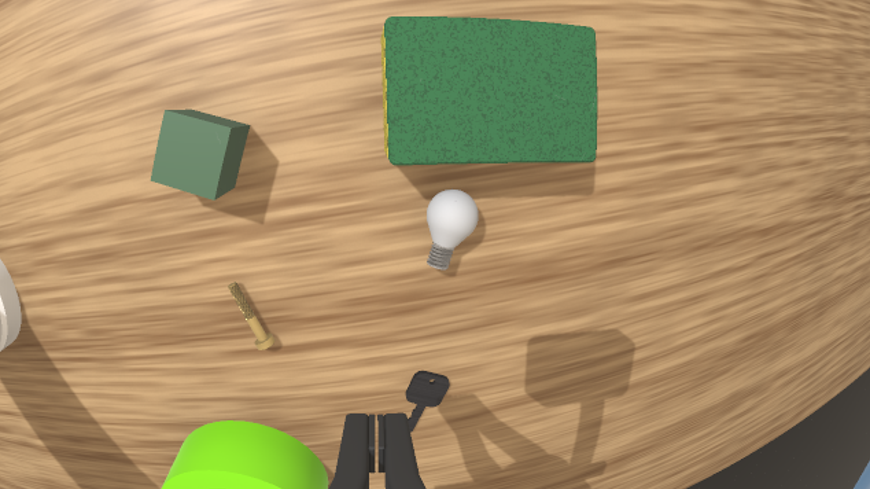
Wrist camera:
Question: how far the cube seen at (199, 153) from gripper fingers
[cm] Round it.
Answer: approx 14 centimeters

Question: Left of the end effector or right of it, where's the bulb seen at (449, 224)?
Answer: Right, judging by the image.

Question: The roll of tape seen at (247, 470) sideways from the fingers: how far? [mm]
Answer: Close to 74 millimeters to the left.

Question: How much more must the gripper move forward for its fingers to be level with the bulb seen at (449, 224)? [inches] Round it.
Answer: Around 3 inches to go.

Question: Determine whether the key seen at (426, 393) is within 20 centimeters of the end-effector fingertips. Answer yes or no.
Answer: yes

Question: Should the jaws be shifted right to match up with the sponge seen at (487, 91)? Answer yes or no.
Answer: yes

